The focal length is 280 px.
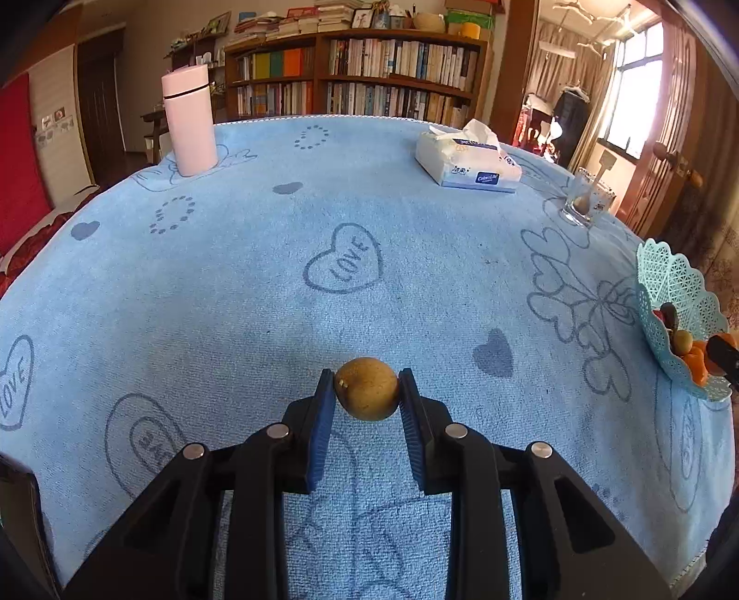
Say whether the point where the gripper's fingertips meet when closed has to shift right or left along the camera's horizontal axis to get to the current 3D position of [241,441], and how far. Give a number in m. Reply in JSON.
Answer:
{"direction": "left", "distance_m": 0.062}

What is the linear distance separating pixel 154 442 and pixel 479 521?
6.11 inches

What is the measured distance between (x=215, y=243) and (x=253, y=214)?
4.8 centimetres

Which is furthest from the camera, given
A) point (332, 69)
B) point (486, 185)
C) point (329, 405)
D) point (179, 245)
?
point (332, 69)

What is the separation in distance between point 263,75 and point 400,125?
63.20 inches

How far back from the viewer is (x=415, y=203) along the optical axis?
0.276m

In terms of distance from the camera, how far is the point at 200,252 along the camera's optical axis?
20.1 cm

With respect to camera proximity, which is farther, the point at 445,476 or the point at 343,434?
the point at 343,434

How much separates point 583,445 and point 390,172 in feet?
1.105

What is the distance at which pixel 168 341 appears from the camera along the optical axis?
0.149m

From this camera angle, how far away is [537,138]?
2.239m

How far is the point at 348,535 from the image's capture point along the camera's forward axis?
95 mm

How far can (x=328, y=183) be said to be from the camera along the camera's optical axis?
28.7 centimetres

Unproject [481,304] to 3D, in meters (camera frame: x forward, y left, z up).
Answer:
(0.196, -0.084, 0.000)

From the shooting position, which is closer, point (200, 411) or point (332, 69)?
point (200, 411)

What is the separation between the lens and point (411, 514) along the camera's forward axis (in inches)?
4.14

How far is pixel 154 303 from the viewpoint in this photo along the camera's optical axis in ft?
0.535

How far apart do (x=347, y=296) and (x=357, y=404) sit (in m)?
0.095

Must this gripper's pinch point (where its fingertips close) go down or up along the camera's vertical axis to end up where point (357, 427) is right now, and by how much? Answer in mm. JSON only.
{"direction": "down", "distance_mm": 27}

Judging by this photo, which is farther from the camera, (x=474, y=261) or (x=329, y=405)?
(x=474, y=261)

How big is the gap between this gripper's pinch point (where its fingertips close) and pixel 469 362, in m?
0.072

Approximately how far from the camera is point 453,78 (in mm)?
896

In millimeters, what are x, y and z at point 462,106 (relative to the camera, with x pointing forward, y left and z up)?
(948, -410, 845)

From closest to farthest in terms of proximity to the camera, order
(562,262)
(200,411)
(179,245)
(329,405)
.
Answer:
(329,405) < (200,411) < (179,245) < (562,262)

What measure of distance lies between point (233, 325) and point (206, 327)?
0.061 feet

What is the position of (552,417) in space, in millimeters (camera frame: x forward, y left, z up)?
(139, -115, -71)

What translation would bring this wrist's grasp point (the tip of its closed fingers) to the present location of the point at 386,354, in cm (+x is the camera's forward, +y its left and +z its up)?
(3.3, -1.2, 0.6)
